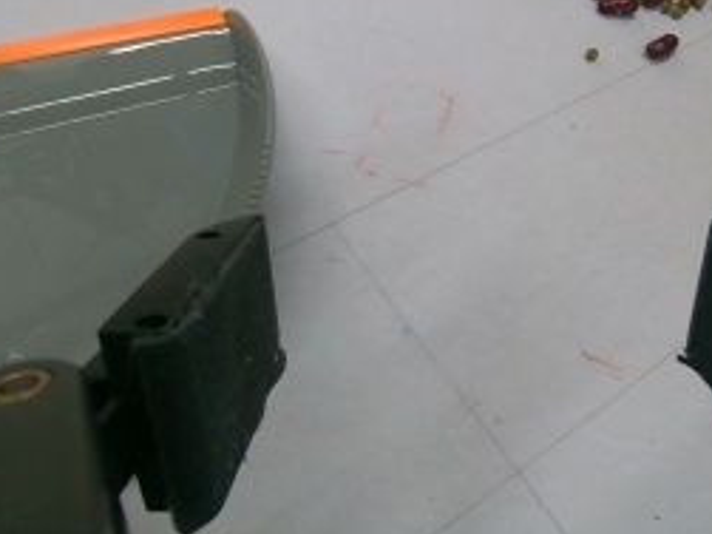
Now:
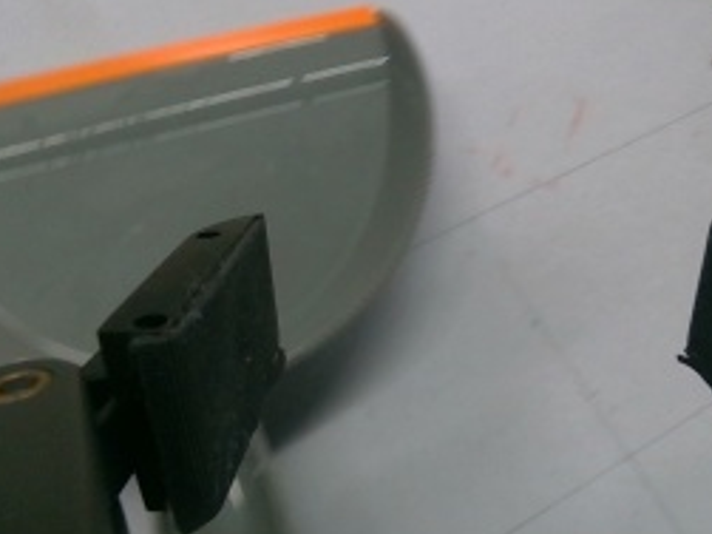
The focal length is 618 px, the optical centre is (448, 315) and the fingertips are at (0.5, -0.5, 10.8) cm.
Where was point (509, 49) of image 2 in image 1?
[368, 48]
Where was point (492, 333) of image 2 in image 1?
[358, 346]
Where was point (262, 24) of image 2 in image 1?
[92, 26]
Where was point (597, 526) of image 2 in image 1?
out of view
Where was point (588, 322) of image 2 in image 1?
[465, 327]
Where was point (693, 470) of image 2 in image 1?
[588, 482]
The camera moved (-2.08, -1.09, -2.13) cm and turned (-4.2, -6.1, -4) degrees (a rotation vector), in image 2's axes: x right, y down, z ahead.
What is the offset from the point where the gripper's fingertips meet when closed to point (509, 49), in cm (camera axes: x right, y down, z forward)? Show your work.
Same point in image 1: (368, 48)
Lens distortion: small
Without the rotation = (368, 48) rotated by (4.2, 6.1, 4) degrees = (453, -8)
Parallax in y = -8 - 49 = -57 px
Pixels from centre = -8 - 315 = -323 px
Depth = (focal length × move down - pixels from centre × move ahead) / parallax = (618 × (-1.09) - (-323) × (-2.13)) / (-57) = (-673.62 - 687.99) / (-57) = -1361.61 / (-57) = 23.9 cm
Right of the camera = (x - centre x) × depth / focal length = (509 - 448) × 23.9 / 618 = 2.4 cm
Down from the camera = (y - centre y) × depth / focal length = (49 - 315) × 23.9 / 618 = -10.3 cm
From the fingertips = (right, down, depth) - fingertips = (2.4, -10.3, 23.9) - (0.5, -0.5, 10.8) = (1.9, -9.8, 13.1) cm
Between the fingers? no
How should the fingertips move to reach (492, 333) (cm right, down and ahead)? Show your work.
Same point in image 1: (358, 346)
Lens distortion: small
Without the rotation = (358, 346) rotated by (4.2, 6.1, 4) degrees = (424, 297)
Parallax in x = 424 - 492 = -68 px
Pixels from centre = 424 - 448 = -24 px
Depth = (focal length × move right - pixels from centre × move ahead) / parallax = (618 × (-2.08) - (-24) × (-2.13)) / (-68) = (-1285.44 - 51.12) / (-68) = -1336.56 / (-68) = 19.7 cm
Right of the camera = (x - centre x) × depth / focal length = (492 - 448) × 19.7 / 618 = 1.4 cm
Down from the camera = (y - centre y) × depth / focal length = (333 - 315) × 19.7 / 618 = 0.6 cm
From the fingertips = (right, down, depth) - fingertips = (1.4, 0.6, 19.7) - (0.5, -0.5, 10.8) = (0.9, 1.1, 8.9) cm
Between the fingers? no
